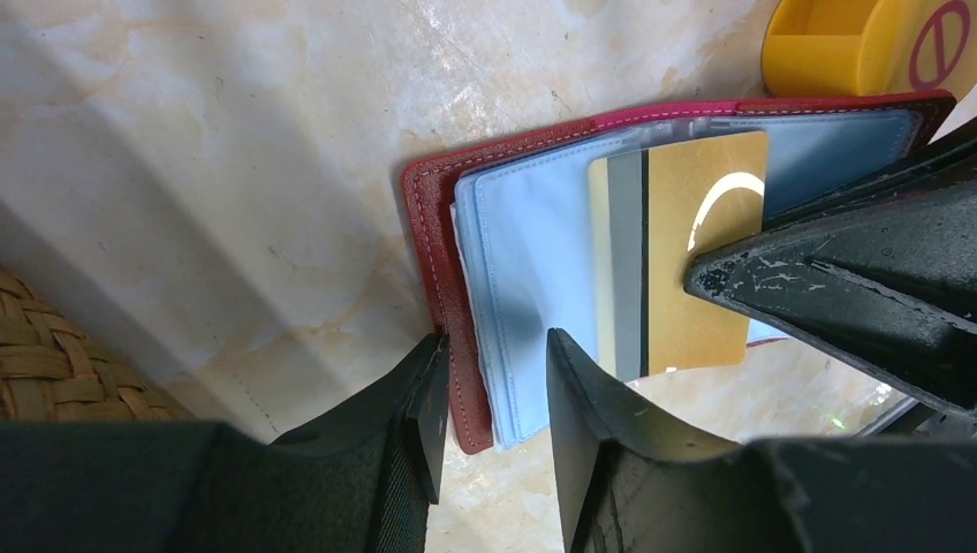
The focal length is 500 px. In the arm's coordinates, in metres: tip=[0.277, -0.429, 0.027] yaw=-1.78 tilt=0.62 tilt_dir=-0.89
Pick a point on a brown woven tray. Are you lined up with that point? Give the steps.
Brown woven tray: at (66, 385)
Going straight down, the gripper lands at: (495, 339)
Error right in the picture ≈ -0.096 m
Error up in the picture ≈ 0.022 m, after correcting for the viewing angle (in raw pixels, the point is below the landing spot)
Picture right, in the arm's axes = (cos(yaw), sin(yaw)) = (cos(-1.78), sin(-1.78)) = (-0.208, -0.978)
Picture up, in the arm's axes = (-sin(yaw), cos(yaw)) = (0.978, -0.208)
Move = error right · picture right + error up · picture up = -0.096 · (-0.208, -0.978) + 0.022 · (0.978, -0.208) = (0.041, 0.089) m
New position = tip + move = (0.277, -0.429) + (0.041, 0.089) = (0.318, -0.340) m
Length of the move = √(0.041² + 0.089²) = 0.098 m
Lined up (within 0.02 m)? 0.098 ≥ 0.02, so no
